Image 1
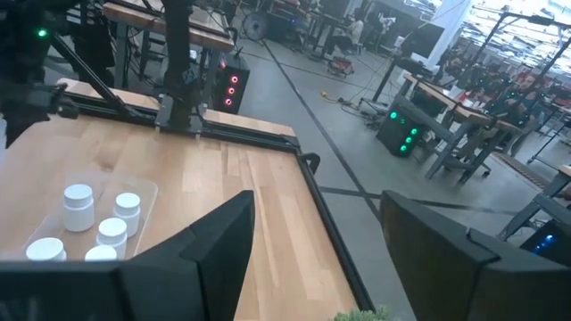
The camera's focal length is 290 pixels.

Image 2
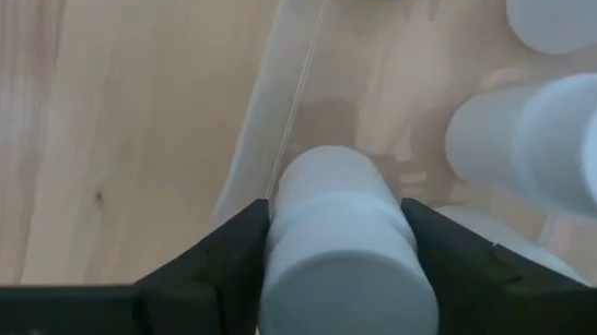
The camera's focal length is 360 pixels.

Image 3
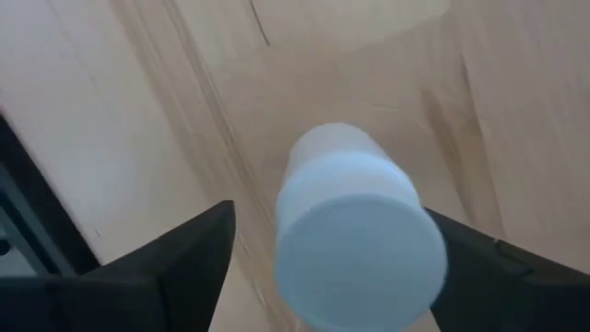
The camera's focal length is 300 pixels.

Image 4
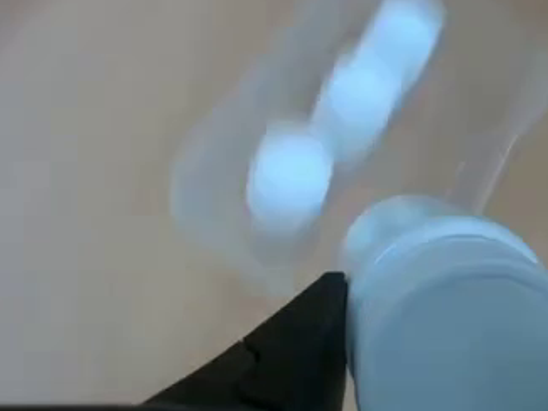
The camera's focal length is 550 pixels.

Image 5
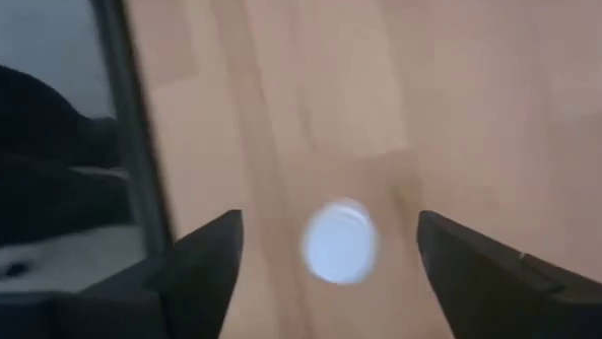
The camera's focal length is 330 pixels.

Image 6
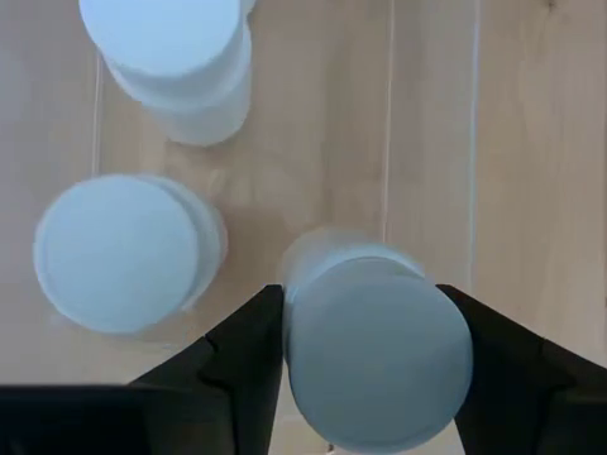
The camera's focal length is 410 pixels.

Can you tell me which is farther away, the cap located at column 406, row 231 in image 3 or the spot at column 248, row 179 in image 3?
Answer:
the spot at column 248, row 179 in image 3
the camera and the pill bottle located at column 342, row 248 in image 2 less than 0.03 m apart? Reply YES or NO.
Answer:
NO
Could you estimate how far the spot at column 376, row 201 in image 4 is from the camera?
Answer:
~0.34 m
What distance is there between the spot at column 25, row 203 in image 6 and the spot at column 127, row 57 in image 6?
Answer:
~0.10 m
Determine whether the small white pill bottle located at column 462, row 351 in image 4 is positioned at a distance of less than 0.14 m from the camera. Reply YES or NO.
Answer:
YES
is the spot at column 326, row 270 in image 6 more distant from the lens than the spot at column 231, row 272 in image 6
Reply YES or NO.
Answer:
NO
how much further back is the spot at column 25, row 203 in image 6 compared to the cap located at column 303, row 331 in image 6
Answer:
~0.08 m
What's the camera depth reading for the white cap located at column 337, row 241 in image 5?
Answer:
~0.19 m
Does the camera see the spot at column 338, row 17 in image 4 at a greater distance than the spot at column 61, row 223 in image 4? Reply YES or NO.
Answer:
YES
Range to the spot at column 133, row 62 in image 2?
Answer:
~0.16 m
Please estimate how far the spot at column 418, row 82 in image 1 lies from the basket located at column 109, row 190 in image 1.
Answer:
~3.82 m
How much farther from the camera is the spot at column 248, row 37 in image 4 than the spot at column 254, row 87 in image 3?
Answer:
0.23 m
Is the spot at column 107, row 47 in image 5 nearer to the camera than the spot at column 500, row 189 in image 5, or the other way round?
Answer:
the spot at column 500, row 189 in image 5
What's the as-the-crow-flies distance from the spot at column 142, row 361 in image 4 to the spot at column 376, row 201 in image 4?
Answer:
~0.16 m
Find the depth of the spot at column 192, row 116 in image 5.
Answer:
~0.27 m
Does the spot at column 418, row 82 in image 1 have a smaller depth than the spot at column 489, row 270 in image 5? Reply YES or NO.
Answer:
NO
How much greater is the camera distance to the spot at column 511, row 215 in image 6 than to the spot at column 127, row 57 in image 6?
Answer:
~0.10 m
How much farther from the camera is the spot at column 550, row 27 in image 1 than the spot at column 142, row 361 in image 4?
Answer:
3.11 m
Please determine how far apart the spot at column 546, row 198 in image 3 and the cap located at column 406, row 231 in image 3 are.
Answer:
~0.12 m
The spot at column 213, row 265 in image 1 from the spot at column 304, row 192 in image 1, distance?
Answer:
~0.74 m
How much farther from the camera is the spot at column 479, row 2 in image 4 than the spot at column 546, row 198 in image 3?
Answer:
0.27 m
